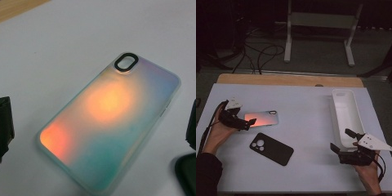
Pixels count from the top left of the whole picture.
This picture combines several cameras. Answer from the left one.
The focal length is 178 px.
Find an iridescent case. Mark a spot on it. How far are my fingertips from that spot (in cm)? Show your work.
Where the fingertips would meet: pixel (98, 110), depth: about 11.4 cm
Iridescent case: pixel (110, 126), depth: about 16.6 cm
Ahead = object depth - fingertip depth = 16.6 - 11.4 = 5.2 cm
Right of the fingertips: about 1.6 cm
Down from the fingertips: about 1.9 cm
Distance = sqrt(ahead^2 + right^2 + down^2) = sqrt(5.2^2 + 1.6^2 + 1.9^2) = 5.8 cm
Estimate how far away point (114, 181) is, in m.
0.14
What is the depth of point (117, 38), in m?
0.24
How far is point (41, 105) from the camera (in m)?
0.18
